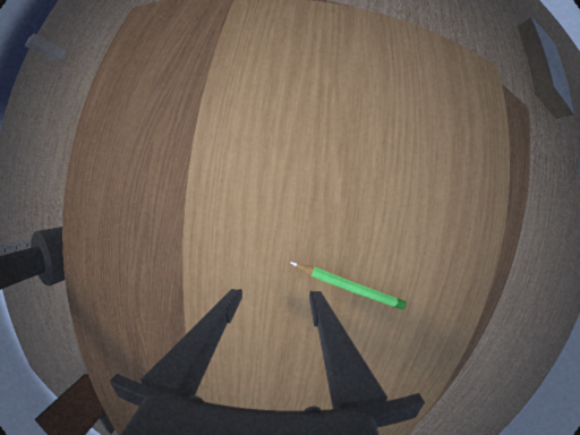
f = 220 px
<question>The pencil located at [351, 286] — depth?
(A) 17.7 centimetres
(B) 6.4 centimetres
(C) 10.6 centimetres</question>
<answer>A</answer>
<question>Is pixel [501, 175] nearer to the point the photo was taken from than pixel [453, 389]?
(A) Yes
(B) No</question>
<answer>A</answer>
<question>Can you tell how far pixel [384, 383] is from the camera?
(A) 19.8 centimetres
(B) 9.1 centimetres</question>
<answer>A</answer>
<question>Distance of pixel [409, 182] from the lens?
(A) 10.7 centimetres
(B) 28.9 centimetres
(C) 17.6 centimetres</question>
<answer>C</answer>
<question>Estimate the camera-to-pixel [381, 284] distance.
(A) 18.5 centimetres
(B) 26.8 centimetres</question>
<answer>A</answer>
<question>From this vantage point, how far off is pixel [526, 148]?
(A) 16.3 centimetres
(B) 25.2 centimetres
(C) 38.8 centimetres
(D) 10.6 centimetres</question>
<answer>A</answer>
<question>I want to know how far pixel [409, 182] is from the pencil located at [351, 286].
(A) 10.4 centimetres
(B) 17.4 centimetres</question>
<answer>A</answer>
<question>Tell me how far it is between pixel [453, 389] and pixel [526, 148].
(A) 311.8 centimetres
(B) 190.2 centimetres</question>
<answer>B</answer>
